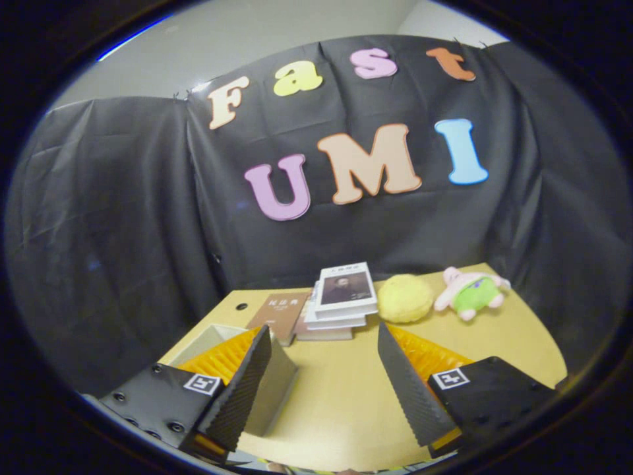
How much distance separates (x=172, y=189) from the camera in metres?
1.070

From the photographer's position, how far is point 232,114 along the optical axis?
0.862 m

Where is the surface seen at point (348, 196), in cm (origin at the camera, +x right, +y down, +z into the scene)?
(12.2, -18.3, 81.7)

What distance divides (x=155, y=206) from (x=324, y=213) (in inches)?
37.66

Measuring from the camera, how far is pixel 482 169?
0.585 meters

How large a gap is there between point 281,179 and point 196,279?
2.649ft

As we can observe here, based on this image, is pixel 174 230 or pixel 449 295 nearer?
pixel 449 295

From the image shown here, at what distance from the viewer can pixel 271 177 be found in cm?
90.0

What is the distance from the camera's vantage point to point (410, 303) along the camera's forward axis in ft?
1.439

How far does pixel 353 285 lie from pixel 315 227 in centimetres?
41.2

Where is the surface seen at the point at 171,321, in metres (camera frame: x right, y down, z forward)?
(-0.783, 0.501, 0.884)

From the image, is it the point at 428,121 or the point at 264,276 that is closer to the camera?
the point at 428,121

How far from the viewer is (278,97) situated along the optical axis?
75.9cm

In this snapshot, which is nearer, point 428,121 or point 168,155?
point 428,121

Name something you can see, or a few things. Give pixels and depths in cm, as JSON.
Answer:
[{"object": "table", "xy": [347, 396], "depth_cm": 29.4}]

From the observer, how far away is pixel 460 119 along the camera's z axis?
0.549m

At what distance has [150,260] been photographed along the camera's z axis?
2.950 ft

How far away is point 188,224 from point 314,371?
1089 millimetres
